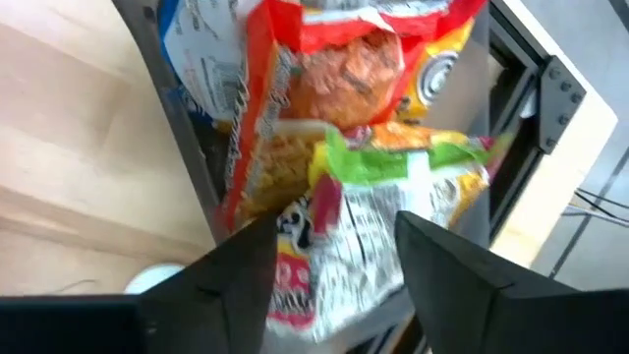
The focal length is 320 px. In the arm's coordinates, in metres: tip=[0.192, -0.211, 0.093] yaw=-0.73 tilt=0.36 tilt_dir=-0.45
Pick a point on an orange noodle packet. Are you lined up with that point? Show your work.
Orange noodle packet: at (344, 81)
Where the gripper would land: (344, 229)
Gap right in the image ≈ 0.003 m
Gap up in the image ≈ 0.049 m
Image right, in the arm's axes = (cos(yaw), sin(yaw)) = (cos(-0.73), sin(-0.73)) = (0.745, -0.667)
Image up, in the arm's axes = (-sin(yaw), cos(yaw)) = (0.667, 0.745)
Move = gap right × image right + gap up × image up = 0.003 × (0.745, -0.667) + 0.049 × (0.667, 0.745) = (0.035, 0.035) m
Goal = tip + move = (0.192, -0.211) + (0.035, 0.035) = (0.227, -0.176) m
Distance to move = √(0.035² + 0.035²) = 0.049 m
Lined up (within 0.02 m)? 0.049 ≥ 0.02, so no
